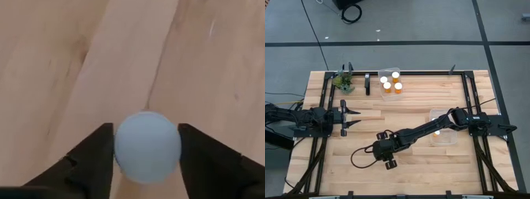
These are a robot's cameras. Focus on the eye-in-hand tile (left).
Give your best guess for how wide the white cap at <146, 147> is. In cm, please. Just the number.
2.4
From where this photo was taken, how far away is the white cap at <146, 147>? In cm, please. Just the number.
8.7
